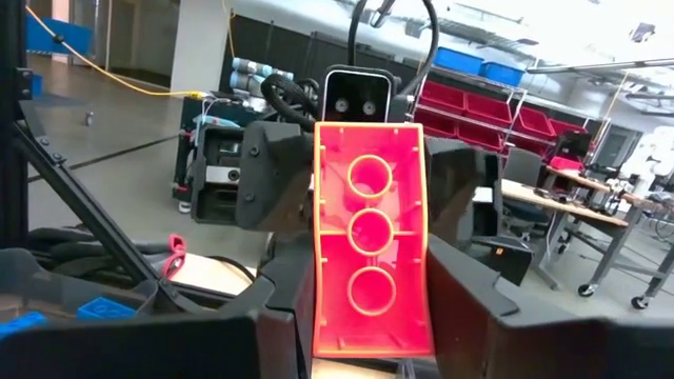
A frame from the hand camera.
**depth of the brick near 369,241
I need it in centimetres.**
9.5

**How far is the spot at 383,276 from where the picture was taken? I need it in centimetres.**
9.4

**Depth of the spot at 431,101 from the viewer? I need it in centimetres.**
377.2

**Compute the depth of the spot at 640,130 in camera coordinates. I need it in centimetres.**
435.1

